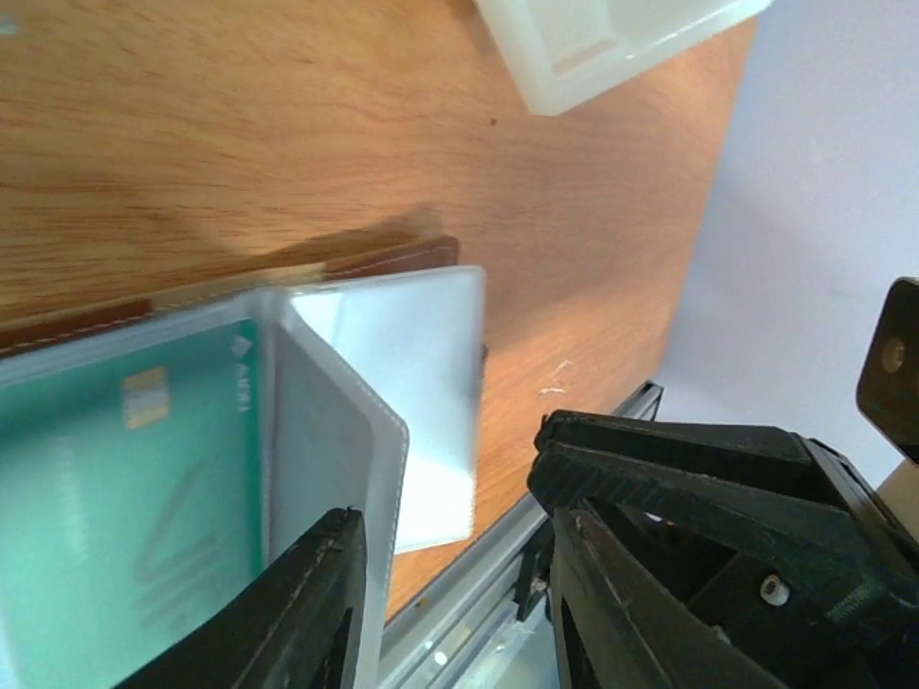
remaining TCP advance to the green card at x=129, y=488 in m? Leave out the unit.
Answer:
0.011
Determine the lateral and vertical displacement of the end effector required to align it with the green card at x=129, y=488 in the tool frame. [m]
Answer:
0.063 left / 0.000 up
